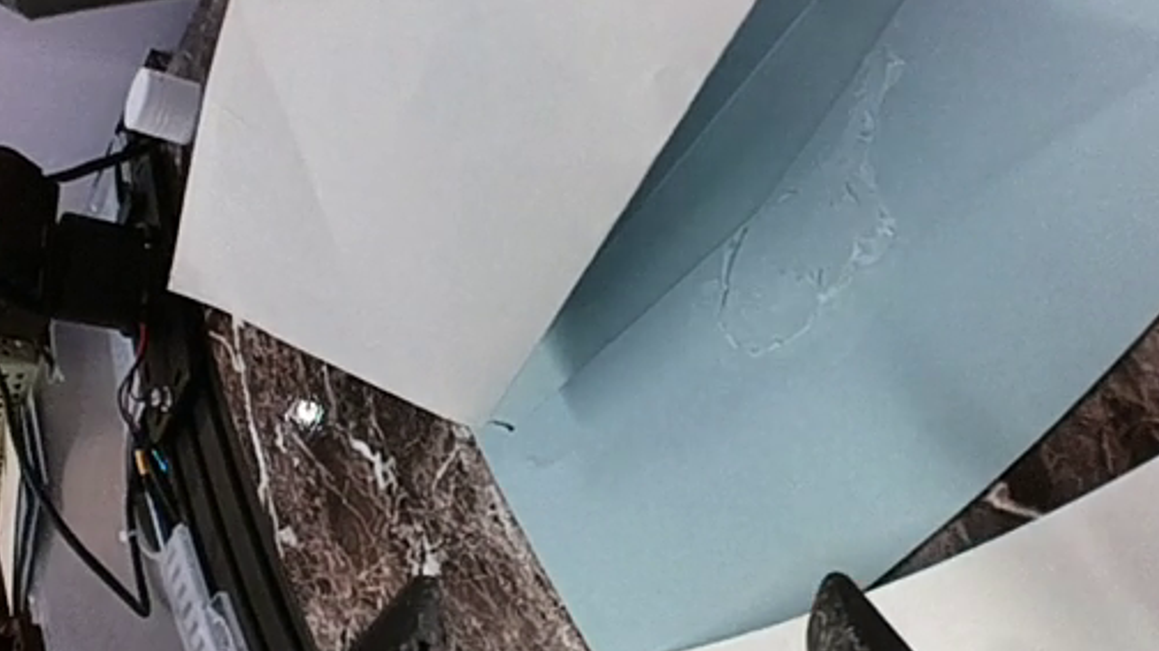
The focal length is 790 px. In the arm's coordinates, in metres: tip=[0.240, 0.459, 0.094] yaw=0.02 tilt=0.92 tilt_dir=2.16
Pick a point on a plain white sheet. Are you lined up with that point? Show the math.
Plain white sheet: at (1153, 626)
Spot straight below the gripper: (843, 540)
Error right in the image ≈ 0.066 m
Error up in the image ≈ -0.020 m
Image right, in the arm's axes = (cos(yaw), sin(yaw)) = (cos(0.02), sin(0.02)) = (1.000, 0.020)
Image up, in the arm's axes = (-sin(yaw), cos(yaw)) = (-0.020, 1.000)
Move = error right × image right + error up × image up = 0.066 × (1.000, 0.020) + (-0.020) × (-0.020, 1.000) = (0.066, -0.019) m
Goal = tip + move = (0.240, 0.459) + (0.066, -0.019) = (0.306, 0.440) m
Distance to move = √(0.066² + (-0.019)²) = 0.069 m
Lined up (within 0.02 m)? 0.069 ≥ 0.02, so no
